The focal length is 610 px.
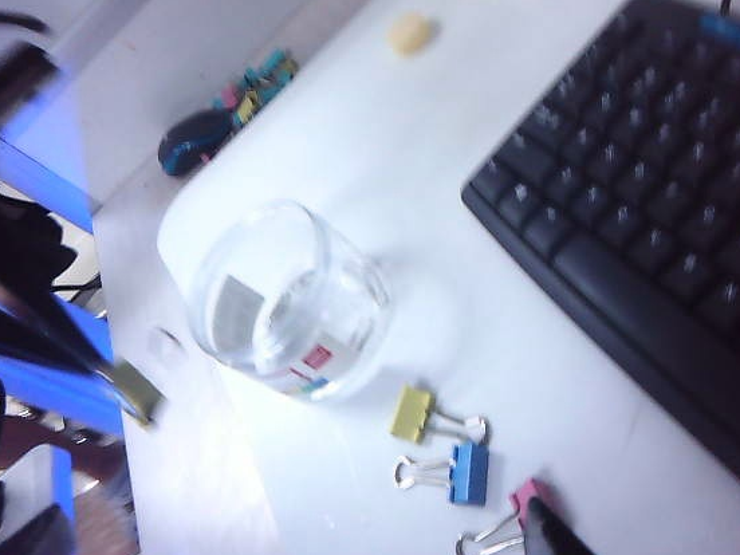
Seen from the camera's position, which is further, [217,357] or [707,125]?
[217,357]

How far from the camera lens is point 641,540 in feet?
0.771

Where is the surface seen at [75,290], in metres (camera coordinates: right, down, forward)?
(-0.908, 0.039, 1.872)

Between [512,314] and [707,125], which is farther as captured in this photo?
[512,314]

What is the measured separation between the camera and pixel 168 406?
0.517 metres

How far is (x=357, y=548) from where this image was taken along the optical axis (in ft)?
0.982

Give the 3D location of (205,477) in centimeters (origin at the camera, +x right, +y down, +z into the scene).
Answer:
(-12.3, 14.9, 45.5)

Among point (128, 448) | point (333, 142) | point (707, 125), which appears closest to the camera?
point (707, 125)

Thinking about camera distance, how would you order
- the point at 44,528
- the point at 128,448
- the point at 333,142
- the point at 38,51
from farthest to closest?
the point at 128,448, the point at 333,142, the point at 38,51, the point at 44,528

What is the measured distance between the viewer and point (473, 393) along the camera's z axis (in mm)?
303

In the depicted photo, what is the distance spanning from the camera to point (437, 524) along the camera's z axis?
11.11 inches

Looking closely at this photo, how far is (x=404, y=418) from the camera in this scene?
310 millimetres

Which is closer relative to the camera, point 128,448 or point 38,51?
point 38,51

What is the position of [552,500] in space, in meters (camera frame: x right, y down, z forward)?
(0.076, 0.093, 0.259)

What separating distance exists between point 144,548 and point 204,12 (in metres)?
0.550

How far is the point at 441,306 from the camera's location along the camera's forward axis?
338 mm

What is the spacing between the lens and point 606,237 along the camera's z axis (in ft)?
0.898

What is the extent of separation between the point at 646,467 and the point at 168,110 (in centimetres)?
66.4

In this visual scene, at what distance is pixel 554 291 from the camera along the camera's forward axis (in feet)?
0.942

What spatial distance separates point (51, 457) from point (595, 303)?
523mm

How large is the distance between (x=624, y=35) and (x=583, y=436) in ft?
0.649

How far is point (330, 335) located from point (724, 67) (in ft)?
0.723
